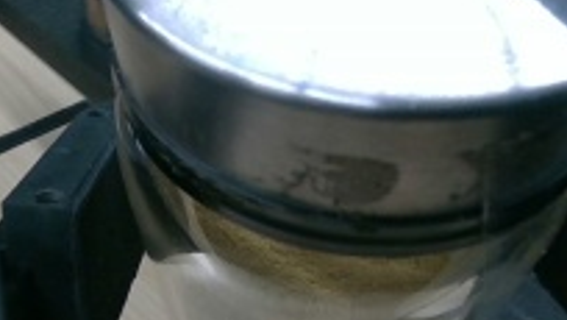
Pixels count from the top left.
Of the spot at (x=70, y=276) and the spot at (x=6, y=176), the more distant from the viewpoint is the spot at (x=6, y=176).
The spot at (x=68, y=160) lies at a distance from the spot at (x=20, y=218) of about 0.012 m.
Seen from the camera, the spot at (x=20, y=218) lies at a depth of 0.069 m.
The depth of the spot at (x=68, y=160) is 0.079 m.
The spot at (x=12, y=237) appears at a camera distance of 0.070 m.
